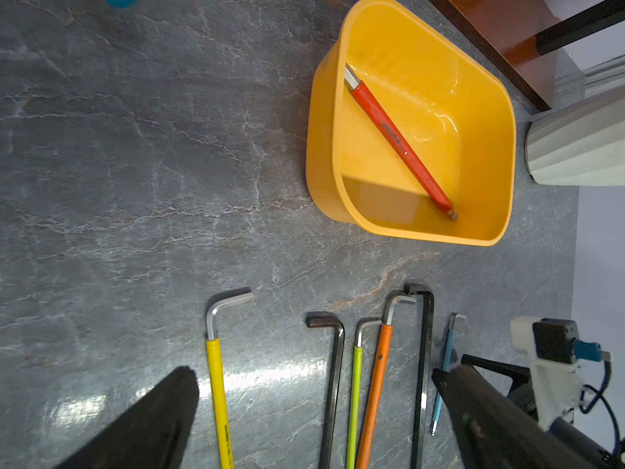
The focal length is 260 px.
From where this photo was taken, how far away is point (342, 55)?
17.0 cm
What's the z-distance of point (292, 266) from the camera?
22.9 cm
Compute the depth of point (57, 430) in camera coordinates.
15.7 cm
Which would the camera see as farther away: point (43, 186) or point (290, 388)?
point (290, 388)
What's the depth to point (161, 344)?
18.2 cm
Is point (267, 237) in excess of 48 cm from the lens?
no
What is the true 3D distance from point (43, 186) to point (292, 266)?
16.4 cm
